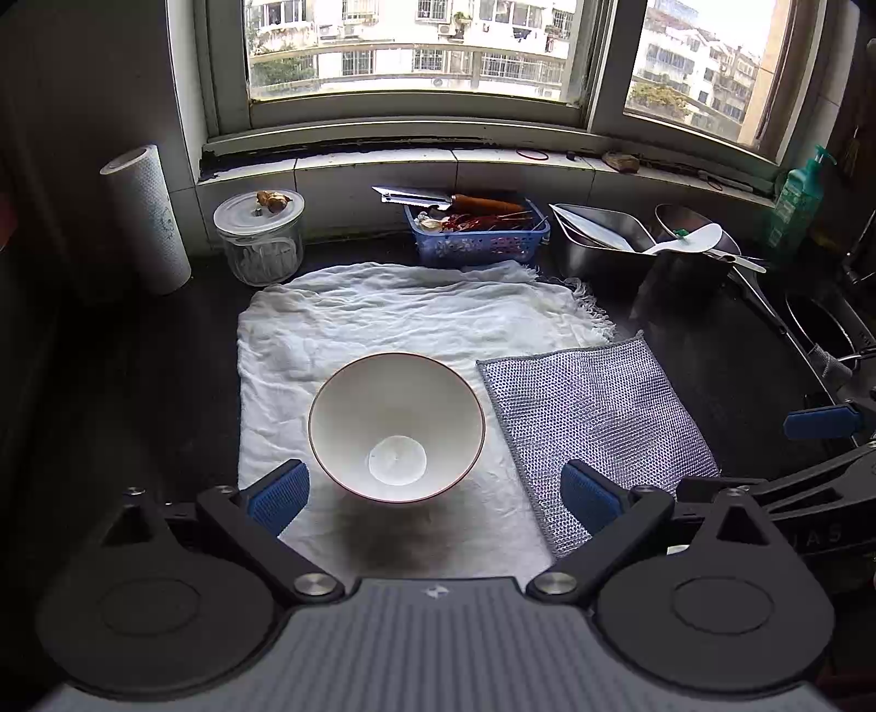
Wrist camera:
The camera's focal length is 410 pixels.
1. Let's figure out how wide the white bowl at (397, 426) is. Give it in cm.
~11.2 centimeters
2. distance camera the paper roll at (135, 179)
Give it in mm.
~302 millimeters
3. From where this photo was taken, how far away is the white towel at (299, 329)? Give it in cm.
~38.1 centimeters
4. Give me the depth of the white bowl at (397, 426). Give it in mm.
~295 millimeters
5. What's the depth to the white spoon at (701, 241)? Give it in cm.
~40.7 centimeters
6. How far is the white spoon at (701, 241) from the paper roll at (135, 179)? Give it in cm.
~63.5 centimeters
